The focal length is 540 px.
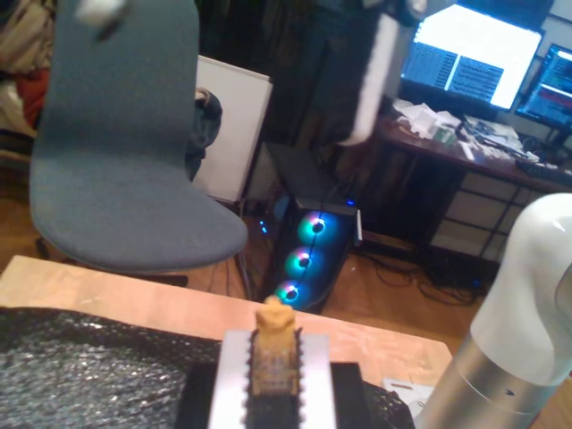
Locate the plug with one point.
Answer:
(273, 344)

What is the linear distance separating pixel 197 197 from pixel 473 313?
1.370 m

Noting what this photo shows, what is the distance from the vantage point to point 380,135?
1.664 metres

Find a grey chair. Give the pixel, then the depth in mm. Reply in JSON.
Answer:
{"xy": [124, 152], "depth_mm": 1440}

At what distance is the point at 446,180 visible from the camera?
2364mm

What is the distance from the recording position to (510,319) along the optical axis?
48.6 centimetres

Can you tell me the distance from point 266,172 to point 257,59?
68.4 cm

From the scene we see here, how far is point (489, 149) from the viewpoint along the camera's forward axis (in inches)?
73.10

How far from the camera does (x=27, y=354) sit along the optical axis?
16.77 inches

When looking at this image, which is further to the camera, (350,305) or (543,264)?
(350,305)

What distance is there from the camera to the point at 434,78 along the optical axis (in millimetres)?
1994

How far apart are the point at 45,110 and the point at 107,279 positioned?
809 mm

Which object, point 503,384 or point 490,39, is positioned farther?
point 490,39

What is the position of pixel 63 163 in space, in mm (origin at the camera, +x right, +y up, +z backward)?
(-559, 138, -1371)

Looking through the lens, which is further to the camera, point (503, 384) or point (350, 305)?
point (350, 305)

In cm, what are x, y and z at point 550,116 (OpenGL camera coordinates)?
(101.4, 39.3, -212.0)

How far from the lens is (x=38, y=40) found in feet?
5.062

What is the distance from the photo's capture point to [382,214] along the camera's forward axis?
2.487m

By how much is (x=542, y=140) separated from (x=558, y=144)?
0.068 meters

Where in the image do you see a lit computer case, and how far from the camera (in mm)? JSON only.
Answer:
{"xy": [307, 254], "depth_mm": 1686}
